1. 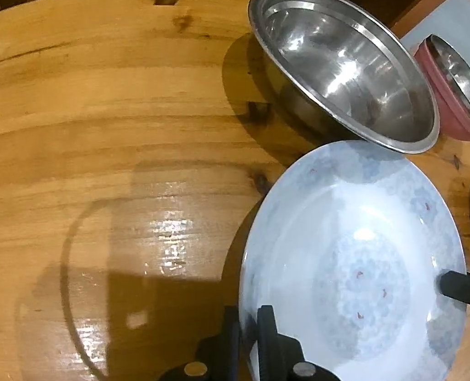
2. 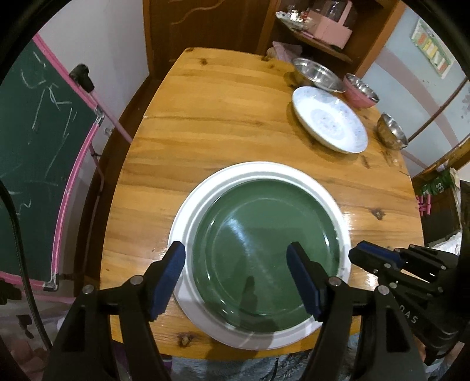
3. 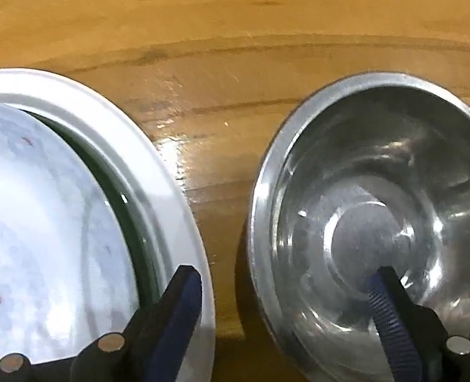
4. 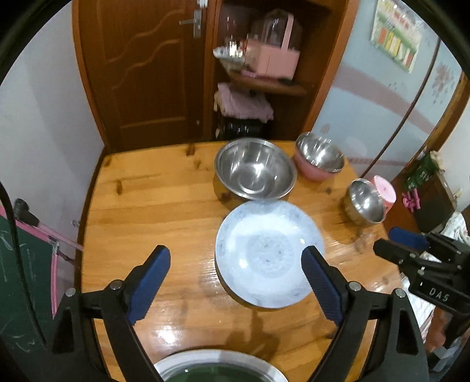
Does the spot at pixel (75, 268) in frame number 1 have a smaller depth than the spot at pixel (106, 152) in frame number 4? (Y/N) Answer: Y
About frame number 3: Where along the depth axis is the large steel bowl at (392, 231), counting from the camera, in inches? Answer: 7.1
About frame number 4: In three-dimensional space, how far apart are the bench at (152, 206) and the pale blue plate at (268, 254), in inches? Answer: 8.8
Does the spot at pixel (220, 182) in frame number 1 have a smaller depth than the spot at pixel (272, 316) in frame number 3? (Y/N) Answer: N
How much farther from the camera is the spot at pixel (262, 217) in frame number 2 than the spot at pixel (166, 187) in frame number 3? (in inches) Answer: 2.1
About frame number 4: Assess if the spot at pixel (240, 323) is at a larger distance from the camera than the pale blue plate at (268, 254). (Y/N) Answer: N
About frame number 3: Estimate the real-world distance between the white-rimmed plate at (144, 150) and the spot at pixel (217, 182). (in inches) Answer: 1.6
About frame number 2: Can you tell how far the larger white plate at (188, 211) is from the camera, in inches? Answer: 7.5
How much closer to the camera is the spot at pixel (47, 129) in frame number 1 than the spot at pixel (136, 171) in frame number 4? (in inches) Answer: 8.5
